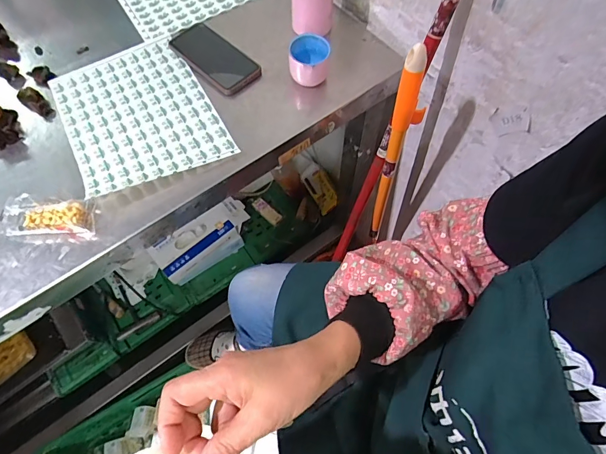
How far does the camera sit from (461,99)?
0.581 meters

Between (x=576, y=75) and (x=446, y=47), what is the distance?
0.174 metres

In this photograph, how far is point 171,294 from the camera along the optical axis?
104.3 centimetres

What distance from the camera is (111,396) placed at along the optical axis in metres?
0.980

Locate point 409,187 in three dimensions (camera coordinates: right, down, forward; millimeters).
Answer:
(238, -89, 839)

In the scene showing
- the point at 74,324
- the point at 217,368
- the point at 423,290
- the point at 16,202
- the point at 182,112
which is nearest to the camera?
the point at 217,368

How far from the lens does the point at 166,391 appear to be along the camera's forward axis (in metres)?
0.262

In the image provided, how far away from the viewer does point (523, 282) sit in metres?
0.280

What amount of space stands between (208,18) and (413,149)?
45.4 centimetres

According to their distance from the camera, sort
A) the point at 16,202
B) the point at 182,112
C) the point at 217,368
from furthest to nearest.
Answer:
1. the point at 182,112
2. the point at 16,202
3. the point at 217,368

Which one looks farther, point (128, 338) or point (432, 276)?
point (128, 338)

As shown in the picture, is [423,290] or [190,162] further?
[190,162]

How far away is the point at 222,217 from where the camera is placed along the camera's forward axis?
100.5 cm

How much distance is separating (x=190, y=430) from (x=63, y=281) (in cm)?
31.8

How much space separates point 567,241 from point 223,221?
33.34 inches

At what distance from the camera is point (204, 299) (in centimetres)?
103.6

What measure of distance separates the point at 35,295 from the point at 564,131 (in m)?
0.701

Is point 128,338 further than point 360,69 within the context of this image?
Yes

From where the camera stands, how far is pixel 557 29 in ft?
1.377

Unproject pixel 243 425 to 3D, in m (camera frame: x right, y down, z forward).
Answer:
(-0.042, 0.138, 0.261)

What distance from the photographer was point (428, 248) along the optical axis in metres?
0.373

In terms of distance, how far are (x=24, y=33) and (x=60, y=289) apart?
85.9cm

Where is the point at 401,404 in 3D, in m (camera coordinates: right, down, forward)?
(0.120, 0.215, 0.453)
